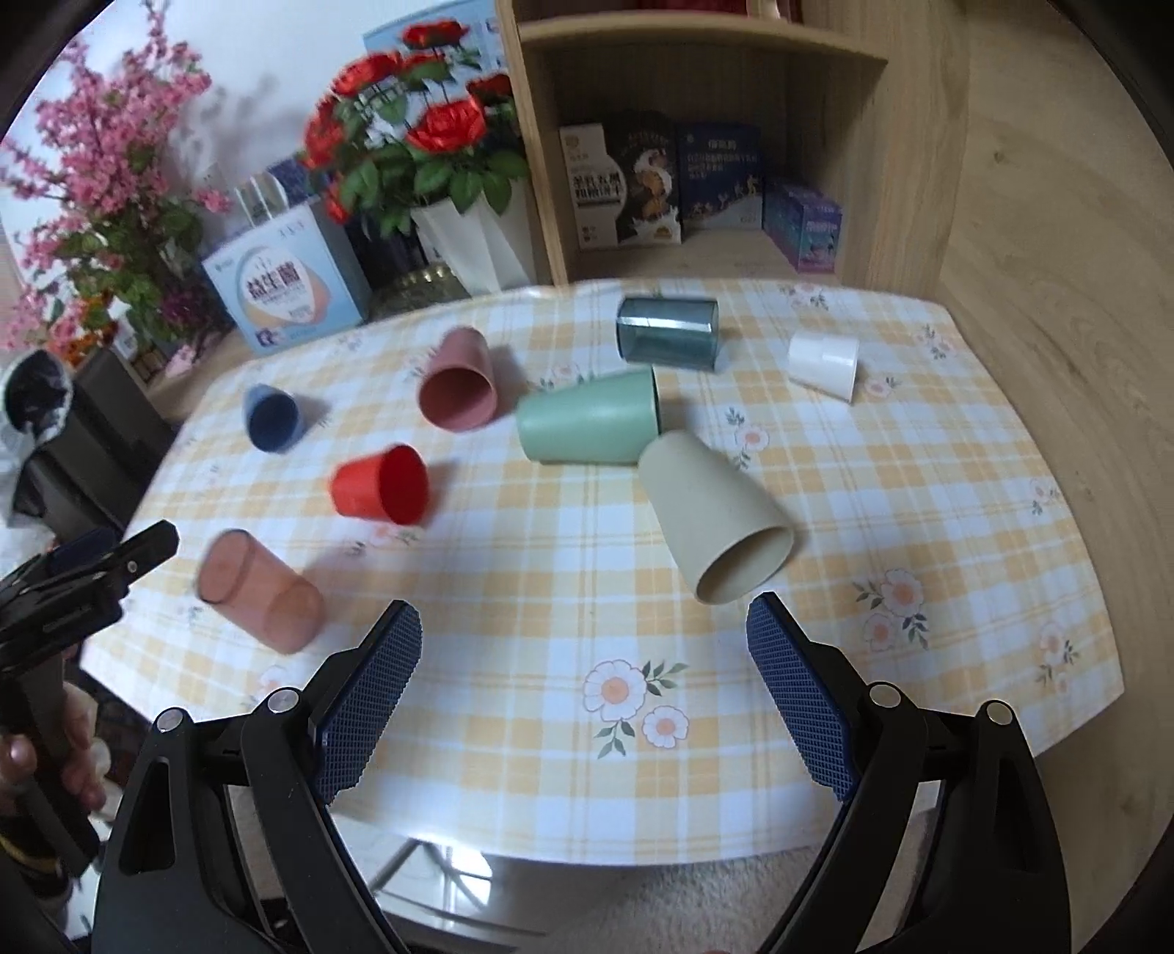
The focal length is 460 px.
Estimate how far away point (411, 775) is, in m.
0.227
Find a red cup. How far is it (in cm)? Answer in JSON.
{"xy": [385, 485], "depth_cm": 31.3}
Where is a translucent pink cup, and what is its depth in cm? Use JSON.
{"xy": [242, 581], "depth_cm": 23.1}
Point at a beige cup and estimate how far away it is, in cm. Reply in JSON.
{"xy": [727, 534], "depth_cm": 23.0}
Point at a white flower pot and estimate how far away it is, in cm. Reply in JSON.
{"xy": [486, 249], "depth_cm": 48.9}
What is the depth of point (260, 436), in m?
0.415
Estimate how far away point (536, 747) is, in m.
0.234
